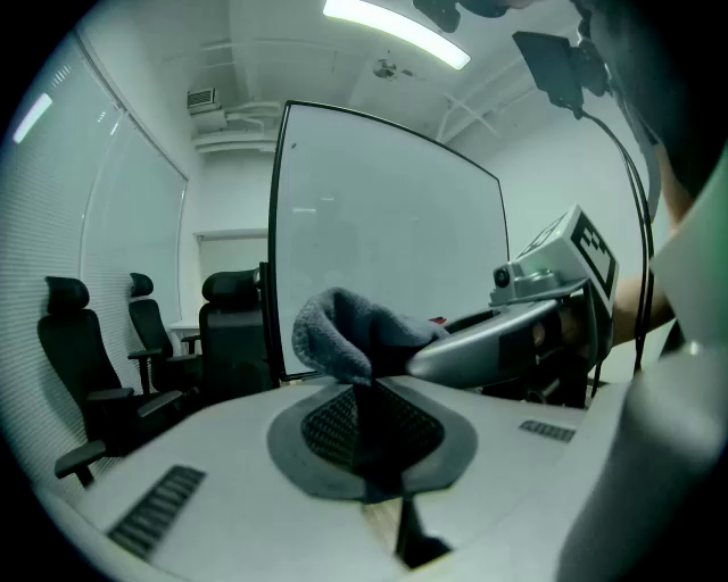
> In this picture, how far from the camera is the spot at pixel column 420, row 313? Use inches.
22.4 inches.
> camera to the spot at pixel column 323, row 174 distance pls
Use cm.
The spot at pixel column 323, row 174 sits about 41.7 centimeters away.
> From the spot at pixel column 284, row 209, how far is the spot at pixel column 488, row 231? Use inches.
Somewhere around 34.7 inches.
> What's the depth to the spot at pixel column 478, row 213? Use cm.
The spot at pixel column 478, row 213 sits about 67.8 centimeters away.
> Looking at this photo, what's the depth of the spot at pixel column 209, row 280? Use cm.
About 62.4 centimeters.
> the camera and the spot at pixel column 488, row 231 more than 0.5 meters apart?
Yep
